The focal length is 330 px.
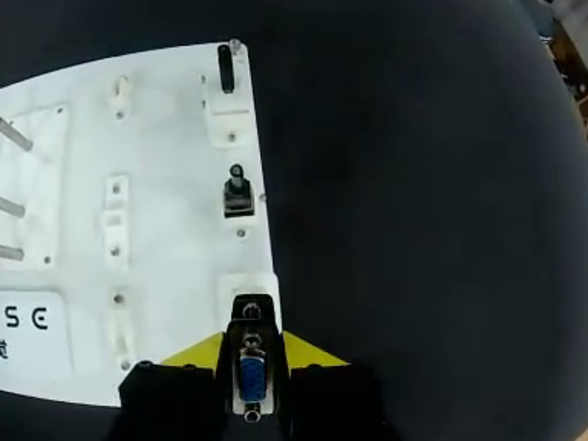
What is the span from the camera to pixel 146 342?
0.558 ft

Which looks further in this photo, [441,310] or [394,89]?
[394,89]

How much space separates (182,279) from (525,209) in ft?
0.96

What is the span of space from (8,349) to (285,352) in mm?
207

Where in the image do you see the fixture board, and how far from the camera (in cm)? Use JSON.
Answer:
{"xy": [72, 222], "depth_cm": 17.5}

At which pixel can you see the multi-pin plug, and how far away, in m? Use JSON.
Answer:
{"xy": [248, 382], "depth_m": 0.089}

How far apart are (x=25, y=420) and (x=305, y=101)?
1.062 feet

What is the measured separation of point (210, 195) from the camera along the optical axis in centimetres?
19.4

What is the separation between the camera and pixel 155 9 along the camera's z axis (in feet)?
0.75

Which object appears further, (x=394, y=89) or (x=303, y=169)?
(x=394, y=89)

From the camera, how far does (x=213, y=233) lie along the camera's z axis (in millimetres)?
190

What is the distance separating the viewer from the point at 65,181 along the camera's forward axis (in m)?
0.18

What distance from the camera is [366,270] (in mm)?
208

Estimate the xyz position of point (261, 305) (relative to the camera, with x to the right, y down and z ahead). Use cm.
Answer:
(-1.2, 3.2, 11.9)

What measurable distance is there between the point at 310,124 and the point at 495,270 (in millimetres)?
187

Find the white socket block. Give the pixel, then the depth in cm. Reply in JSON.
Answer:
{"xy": [248, 300], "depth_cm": 11.9}

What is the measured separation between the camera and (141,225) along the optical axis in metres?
0.18

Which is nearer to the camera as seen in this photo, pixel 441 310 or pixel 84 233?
pixel 84 233

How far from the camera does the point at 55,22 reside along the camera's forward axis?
213 millimetres

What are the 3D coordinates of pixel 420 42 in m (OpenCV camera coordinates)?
(0.127, -0.173, 0.265)
